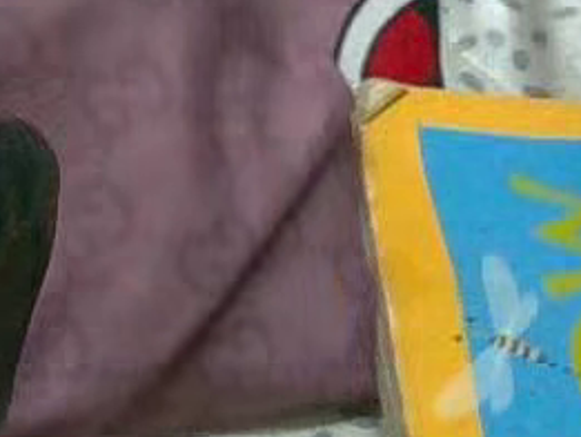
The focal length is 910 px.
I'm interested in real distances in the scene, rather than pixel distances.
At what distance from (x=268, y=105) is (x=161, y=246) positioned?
1.54 inches

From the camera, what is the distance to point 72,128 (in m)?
0.153

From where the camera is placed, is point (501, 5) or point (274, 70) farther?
point (501, 5)

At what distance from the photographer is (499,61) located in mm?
259

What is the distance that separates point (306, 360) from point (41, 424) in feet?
0.170

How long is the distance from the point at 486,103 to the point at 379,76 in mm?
28

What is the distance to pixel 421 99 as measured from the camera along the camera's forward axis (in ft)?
0.752

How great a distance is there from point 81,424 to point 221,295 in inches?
1.28

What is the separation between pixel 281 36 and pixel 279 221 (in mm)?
47

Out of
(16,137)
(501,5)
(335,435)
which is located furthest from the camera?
(501,5)

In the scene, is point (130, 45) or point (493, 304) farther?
point (493, 304)

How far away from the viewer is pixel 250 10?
0.188m

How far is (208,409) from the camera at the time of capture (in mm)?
176

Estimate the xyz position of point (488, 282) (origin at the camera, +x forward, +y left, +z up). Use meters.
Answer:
(0.200, -0.043, -0.013)

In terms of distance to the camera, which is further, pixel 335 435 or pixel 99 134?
pixel 335 435

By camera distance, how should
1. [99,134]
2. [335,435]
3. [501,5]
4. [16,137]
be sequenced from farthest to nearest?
[501,5] > [335,435] > [99,134] > [16,137]

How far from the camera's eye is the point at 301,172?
0.183 metres

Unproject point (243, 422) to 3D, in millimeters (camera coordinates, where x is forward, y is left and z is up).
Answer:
(182, 9, -39)

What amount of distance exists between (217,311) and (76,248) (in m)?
0.029

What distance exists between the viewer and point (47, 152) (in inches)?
4.05

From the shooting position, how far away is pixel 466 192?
21.4 cm

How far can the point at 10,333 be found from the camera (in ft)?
0.296

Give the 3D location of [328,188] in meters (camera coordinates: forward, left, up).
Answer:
(0.193, -0.008, 0.007)
